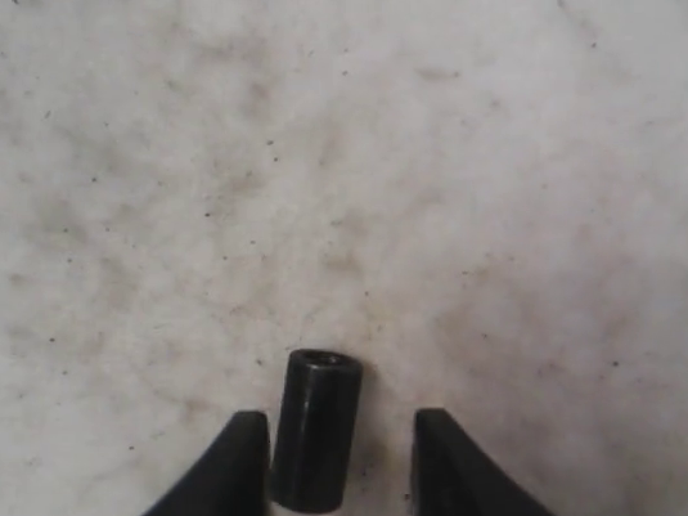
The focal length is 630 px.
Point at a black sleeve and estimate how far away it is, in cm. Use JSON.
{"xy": [313, 430], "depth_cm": 14.1}
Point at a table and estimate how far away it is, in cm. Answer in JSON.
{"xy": [121, 192], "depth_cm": 15.7}
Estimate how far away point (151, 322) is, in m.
0.158
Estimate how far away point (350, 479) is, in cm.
15.7
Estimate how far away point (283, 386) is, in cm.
15.7
